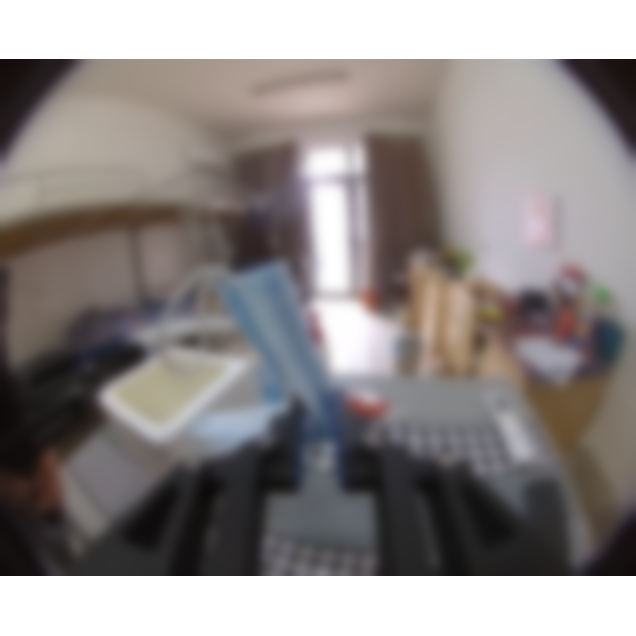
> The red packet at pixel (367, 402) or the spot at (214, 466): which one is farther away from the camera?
red packet at pixel (367, 402)
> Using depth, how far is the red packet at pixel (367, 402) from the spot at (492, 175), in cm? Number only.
198
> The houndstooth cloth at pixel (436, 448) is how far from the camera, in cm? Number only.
32
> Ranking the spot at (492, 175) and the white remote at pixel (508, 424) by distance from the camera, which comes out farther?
spot at (492, 175)
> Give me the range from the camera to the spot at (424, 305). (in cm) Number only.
231
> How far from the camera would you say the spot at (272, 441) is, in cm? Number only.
7
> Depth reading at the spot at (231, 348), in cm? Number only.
229
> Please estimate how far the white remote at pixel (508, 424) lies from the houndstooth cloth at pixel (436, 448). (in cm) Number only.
15
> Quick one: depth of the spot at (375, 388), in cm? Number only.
49
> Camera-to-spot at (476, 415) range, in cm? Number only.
37
